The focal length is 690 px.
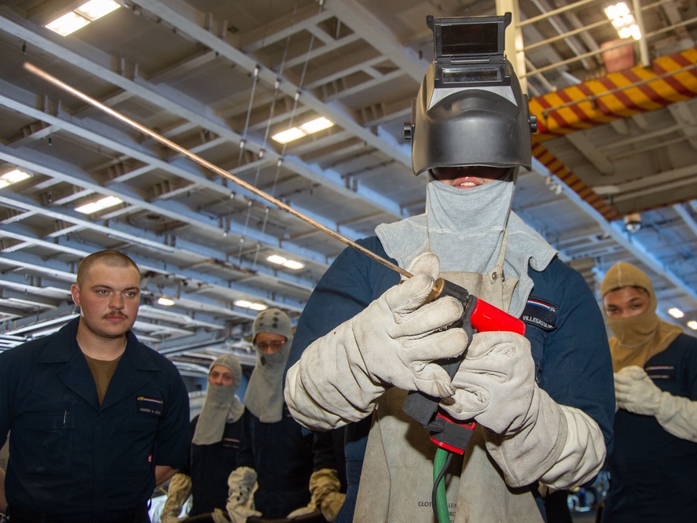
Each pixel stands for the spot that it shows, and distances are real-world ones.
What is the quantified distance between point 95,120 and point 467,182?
28.2ft

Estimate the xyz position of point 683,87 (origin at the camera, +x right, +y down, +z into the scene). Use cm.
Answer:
(289, -150, 595)

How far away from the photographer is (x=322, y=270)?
16548mm

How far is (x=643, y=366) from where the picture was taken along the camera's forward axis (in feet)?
12.4

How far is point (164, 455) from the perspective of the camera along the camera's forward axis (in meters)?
3.42

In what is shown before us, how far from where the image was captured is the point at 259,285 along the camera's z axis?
57.8 ft

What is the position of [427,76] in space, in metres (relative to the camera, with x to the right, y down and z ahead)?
(0.24, -0.57, 2.13)

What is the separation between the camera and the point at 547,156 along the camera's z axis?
322 inches

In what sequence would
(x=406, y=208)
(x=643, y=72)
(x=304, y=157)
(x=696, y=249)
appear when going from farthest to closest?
(x=696, y=249)
(x=406, y=208)
(x=304, y=157)
(x=643, y=72)

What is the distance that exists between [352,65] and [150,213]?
603 cm

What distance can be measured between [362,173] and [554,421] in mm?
10391

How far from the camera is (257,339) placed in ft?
19.1

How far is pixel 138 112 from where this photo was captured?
9.54 meters

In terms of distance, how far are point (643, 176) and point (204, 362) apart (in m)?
17.4

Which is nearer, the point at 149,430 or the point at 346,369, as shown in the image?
the point at 346,369

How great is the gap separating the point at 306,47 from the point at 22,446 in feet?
20.6

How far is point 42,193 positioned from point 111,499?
9605 mm

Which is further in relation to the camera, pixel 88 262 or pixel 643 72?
pixel 643 72

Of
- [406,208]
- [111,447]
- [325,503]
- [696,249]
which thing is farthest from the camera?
[696,249]

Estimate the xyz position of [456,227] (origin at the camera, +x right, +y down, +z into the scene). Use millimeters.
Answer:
(311, -98, 1990)

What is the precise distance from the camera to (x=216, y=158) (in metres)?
11.0

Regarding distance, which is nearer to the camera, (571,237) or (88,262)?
(88,262)

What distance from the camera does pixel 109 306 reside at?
3.23 meters
